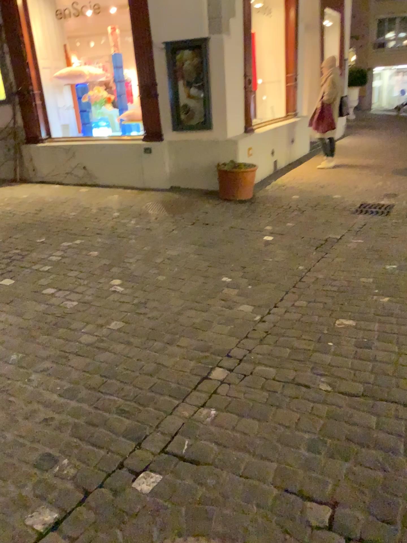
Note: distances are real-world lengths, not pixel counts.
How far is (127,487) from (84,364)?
0.85 m

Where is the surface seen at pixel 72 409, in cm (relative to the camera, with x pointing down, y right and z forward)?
(65, -59, 202)

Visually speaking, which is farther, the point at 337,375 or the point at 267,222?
the point at 267,222

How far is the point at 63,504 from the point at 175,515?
0.40 metres

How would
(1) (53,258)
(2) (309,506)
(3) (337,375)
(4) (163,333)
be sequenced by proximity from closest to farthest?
(2) (309,506) → (3) (337,375) → (4) (163,333) → (1) (53,258)

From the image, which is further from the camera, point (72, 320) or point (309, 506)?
point (72, 320)

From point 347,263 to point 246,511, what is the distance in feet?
7.92

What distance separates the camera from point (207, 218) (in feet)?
15.5

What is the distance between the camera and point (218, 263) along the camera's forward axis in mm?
3646

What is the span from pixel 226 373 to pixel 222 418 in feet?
1.11

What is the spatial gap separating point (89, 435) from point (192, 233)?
8.78ft

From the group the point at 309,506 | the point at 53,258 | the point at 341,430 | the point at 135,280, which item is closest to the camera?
the point at 309,506

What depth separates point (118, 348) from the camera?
250cm

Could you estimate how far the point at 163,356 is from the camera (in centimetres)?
242

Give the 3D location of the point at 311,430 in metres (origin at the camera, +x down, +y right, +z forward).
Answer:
(0.67, 0.44, 1.82)

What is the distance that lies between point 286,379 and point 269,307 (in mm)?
782

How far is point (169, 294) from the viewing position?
10.2 feet

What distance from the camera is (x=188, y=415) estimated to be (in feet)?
6.47

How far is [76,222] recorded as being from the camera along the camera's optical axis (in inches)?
185

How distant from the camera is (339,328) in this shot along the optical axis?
2582mm

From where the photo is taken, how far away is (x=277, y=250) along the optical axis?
3.87 metres

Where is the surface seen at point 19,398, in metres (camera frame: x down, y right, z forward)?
(0.62, -0.86, 2.10)
